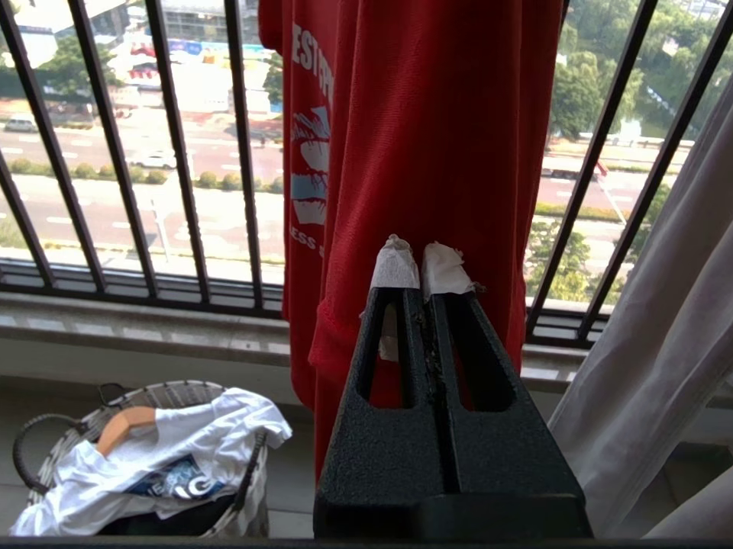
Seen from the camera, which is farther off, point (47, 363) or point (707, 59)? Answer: point (47, 363)
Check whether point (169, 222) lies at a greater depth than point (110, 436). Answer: yes
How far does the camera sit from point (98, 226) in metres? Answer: 1.172
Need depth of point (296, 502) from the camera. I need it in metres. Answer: 1.175
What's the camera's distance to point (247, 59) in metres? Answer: 0.878
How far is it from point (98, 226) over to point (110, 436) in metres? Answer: 0.504
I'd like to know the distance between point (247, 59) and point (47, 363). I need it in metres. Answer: 0.958
